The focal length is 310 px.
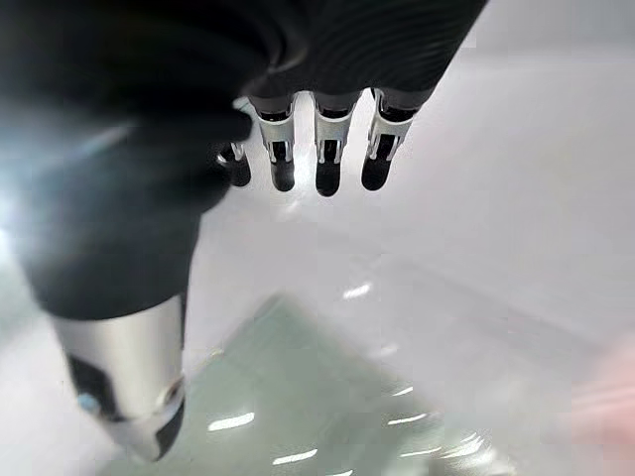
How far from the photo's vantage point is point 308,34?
73 millimetres

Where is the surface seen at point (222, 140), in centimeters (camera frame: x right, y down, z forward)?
(-1.5, -2.2, 6.2)

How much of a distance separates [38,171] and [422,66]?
0.305 feet

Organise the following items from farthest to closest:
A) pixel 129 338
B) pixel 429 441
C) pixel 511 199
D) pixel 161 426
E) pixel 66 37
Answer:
pixel 511 199, pixel 429 441, pixel 161 426, pixel 129 338, pixel 66 37

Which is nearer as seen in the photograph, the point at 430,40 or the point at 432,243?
the point at 430,40

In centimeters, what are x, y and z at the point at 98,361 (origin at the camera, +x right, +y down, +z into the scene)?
(-4.1, 2.2, 6.4)

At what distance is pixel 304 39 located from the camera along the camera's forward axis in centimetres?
7.4

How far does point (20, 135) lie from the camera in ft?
0.132

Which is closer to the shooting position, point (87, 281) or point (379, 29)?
point (87, 281)

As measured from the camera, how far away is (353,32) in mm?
74

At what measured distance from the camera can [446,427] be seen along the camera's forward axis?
20.54 inches

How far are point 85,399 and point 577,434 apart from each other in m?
0.631

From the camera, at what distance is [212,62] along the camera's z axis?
0.053 meters

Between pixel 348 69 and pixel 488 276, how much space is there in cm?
65.4

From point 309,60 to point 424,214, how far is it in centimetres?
71.1

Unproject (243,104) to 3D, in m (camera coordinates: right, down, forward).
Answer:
(-0.035, -0.090, 0.192)

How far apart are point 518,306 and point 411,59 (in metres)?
0.645

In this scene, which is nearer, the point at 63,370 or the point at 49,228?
the point at 49,228

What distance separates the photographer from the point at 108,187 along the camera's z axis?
0.046 m

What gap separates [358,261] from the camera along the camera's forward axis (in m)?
0.729

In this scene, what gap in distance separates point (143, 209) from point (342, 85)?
0.072 meters

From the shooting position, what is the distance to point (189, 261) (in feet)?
0.264

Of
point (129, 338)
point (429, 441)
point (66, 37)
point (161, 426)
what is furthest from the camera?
point (429, 441)
